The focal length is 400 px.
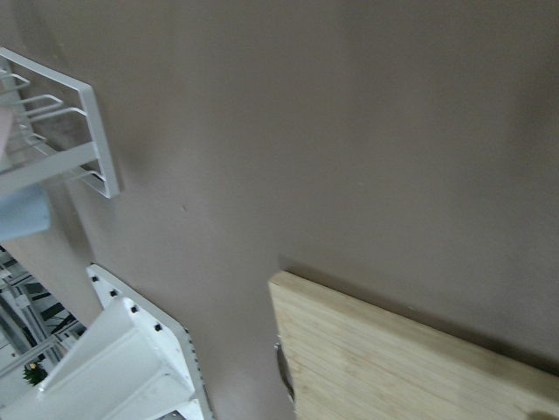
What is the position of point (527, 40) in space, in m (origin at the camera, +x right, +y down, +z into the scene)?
(0.093, -0.063, 0.152)

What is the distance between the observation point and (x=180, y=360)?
1.891ft

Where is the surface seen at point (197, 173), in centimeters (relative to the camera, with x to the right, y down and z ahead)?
(-7.1, -3.0, 34.7)

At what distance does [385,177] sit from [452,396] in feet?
0.460

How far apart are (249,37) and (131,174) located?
0.821 ft

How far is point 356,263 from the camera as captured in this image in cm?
26.9

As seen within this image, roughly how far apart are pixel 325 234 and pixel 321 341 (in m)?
0.089

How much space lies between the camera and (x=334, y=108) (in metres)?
0.223

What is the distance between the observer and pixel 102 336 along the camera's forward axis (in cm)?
59.7

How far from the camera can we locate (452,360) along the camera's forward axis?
0.762ft

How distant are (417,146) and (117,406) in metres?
0.576

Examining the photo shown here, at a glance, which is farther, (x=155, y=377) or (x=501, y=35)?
(x=155, y=377)

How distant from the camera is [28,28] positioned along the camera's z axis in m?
0.438

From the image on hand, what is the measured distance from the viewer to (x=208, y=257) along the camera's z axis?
0.405 m

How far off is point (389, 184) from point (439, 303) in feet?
0.258

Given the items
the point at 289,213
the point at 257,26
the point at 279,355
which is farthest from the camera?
the point at 279,355

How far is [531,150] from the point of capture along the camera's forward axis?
0.168m

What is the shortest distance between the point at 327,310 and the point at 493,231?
128 mm

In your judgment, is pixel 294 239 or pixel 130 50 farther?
pixel 130 50

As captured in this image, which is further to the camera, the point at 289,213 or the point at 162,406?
the point at 162,406

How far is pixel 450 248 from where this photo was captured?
0.711 feet

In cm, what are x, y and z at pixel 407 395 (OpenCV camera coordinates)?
(8.5, 12.6, 27.1)

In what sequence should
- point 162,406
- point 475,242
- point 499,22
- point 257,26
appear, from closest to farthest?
point 499,22 → point 475,242 → point 257,26 → point 162,406
